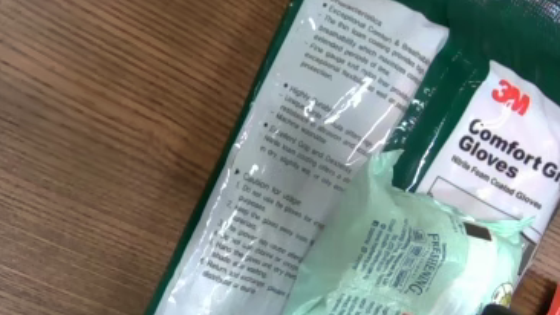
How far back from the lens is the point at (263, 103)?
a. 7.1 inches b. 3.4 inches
a
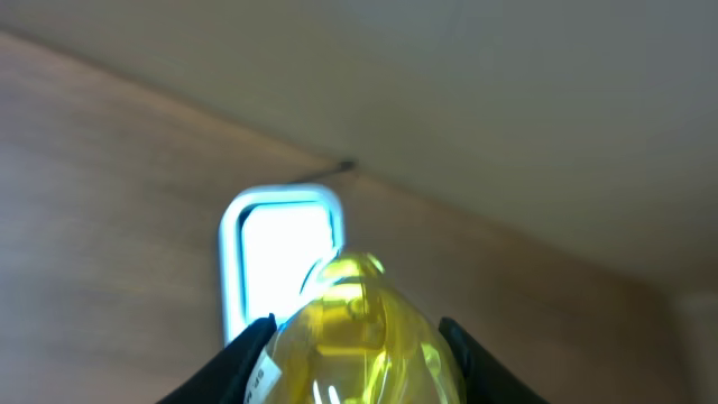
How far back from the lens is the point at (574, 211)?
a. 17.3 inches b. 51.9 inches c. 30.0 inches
a
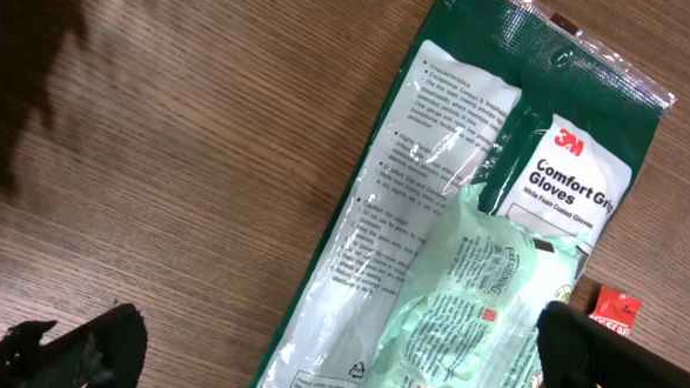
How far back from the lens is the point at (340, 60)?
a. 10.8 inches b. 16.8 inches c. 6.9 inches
c
